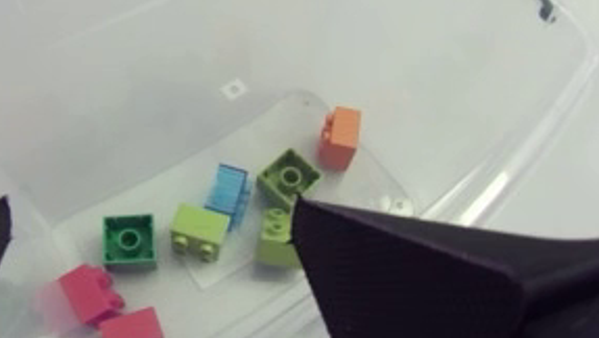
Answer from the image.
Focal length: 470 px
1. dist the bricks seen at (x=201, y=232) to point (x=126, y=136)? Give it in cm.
7.5
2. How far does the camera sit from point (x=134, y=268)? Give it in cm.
27.7
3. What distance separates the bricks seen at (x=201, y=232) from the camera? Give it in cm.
27.1
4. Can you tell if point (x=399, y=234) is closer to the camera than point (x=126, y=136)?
yes
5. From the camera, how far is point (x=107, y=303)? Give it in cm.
23.9
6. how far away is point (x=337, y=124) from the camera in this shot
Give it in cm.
32.2
